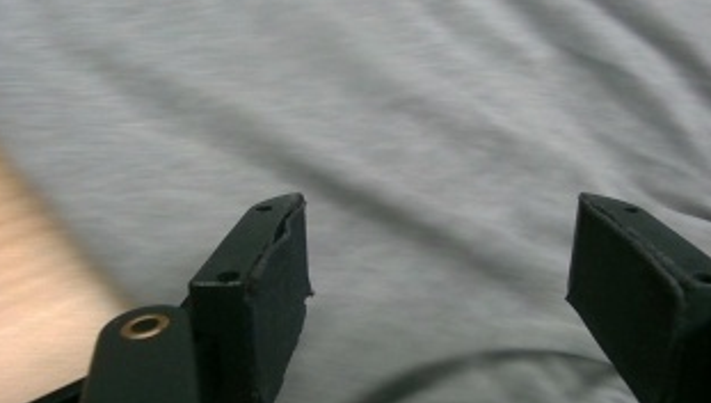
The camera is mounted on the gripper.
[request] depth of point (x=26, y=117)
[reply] About 5.9 in.
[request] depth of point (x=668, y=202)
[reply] About 7.1 in.
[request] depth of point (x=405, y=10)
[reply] About 8.2 in.
